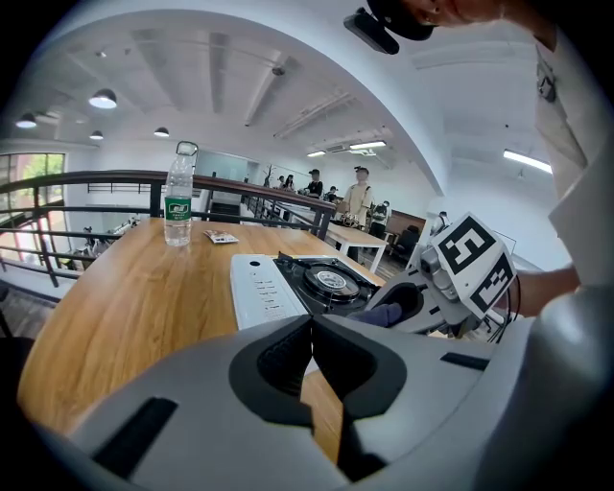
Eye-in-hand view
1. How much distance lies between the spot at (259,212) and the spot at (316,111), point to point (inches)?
It comes to 117 in.
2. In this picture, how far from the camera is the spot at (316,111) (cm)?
It's roughly 287 cm from the lens.
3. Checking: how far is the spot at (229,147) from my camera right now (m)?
Approximately 4.28 m.
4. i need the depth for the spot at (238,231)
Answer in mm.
That's 681 mm.
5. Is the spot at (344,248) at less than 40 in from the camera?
Nope.
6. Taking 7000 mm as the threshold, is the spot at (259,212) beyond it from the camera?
Nope.
